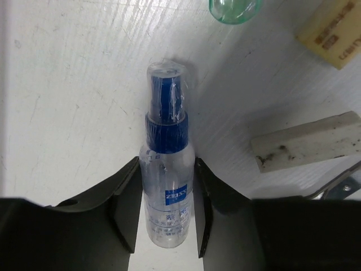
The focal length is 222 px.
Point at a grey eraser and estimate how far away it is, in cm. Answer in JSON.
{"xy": [307, 144], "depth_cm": 11.8}
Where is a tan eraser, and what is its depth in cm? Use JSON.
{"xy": [332, 34], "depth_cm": 8.5}
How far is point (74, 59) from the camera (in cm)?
11.9
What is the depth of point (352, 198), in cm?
15.5
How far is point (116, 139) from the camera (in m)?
0.148
